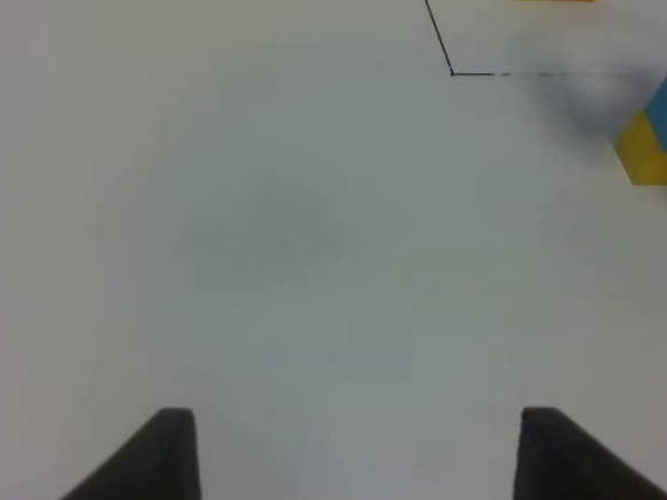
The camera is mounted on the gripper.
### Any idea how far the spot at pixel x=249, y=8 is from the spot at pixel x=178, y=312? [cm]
approx. 27.3 centimetres

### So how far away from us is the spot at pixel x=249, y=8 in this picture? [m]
approx. 0.545 metres

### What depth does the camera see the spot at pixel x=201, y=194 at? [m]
approx. 0.437 metres

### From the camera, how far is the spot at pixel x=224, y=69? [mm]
approx. 503 millimetres

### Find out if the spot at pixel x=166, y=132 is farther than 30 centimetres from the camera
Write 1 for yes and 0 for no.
1

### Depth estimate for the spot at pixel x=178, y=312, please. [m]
approx. 0.388 metres

